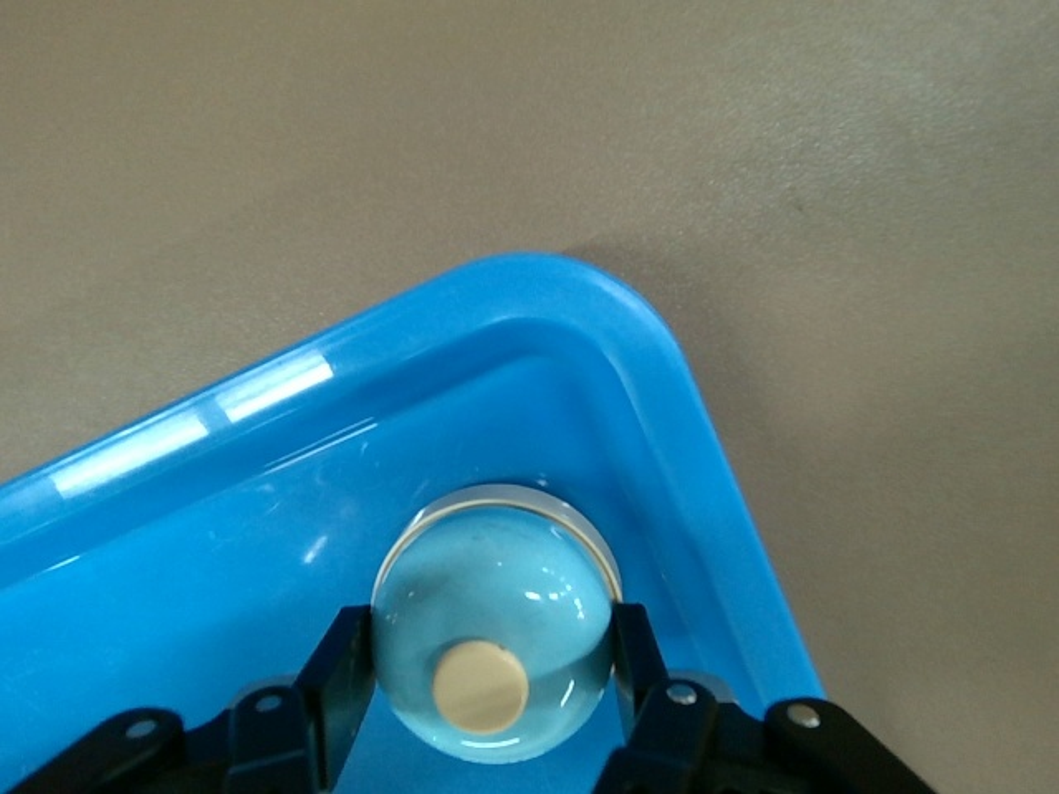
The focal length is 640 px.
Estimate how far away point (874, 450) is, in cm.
16.2
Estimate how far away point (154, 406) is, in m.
0.177
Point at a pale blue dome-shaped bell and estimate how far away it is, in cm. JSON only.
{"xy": [493, 637], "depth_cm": 13.4}
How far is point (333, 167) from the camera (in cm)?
16.3
